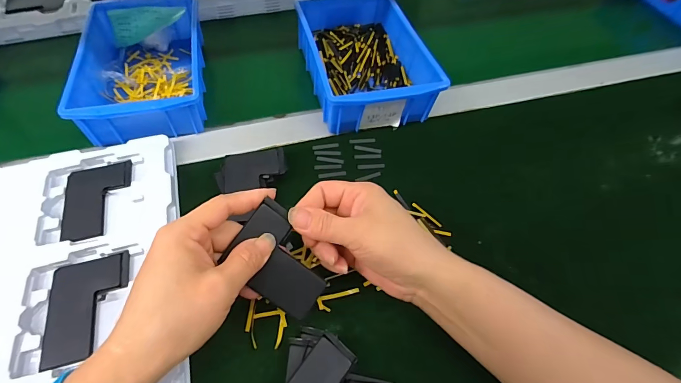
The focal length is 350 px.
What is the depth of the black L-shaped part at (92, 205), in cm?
34.0
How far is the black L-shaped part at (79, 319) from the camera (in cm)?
28.5
